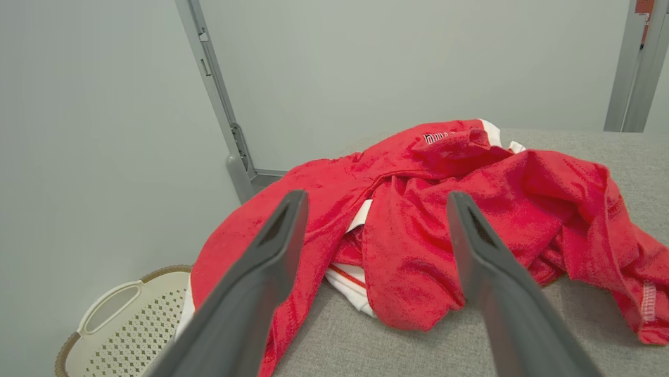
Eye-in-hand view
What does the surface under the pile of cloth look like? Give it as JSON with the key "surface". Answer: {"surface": "flat, grey and speckled"}
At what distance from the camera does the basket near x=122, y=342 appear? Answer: 63.2 centimetres.
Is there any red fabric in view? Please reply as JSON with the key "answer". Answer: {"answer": "yes"}
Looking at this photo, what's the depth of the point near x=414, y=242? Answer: 21.3 centimetres.
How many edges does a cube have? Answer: 12 edges
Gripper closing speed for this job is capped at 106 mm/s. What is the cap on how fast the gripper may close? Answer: 106 mm/s
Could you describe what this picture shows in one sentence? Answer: Two dark gripper fingers reach toward a crumpled pile of red fabric with some white parts on a grey surface, with a pale perforated basket at the lower left and light panels behind.
